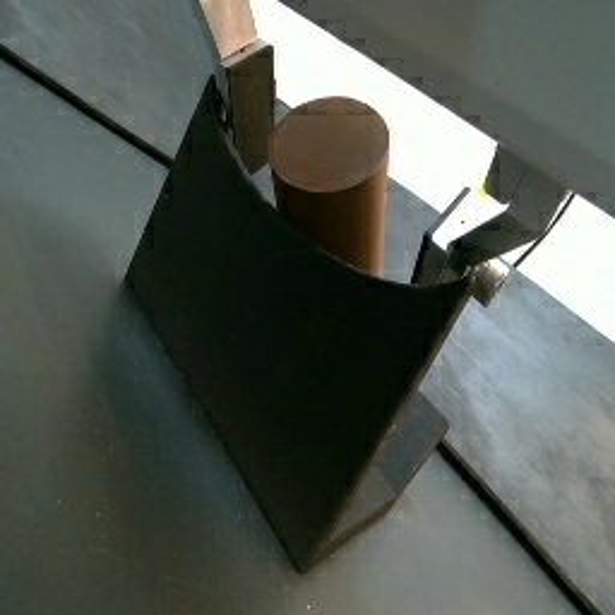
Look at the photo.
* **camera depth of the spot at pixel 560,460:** 29 cm
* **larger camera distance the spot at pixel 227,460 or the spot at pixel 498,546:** the spot at pixel 498,546
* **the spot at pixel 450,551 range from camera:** 18 cm
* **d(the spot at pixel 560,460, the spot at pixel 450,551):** 17 cm
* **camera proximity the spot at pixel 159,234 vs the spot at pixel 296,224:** the spot at pixel 296,224
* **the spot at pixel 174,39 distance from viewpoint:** 44 cm
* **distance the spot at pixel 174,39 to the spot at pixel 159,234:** 37 cm
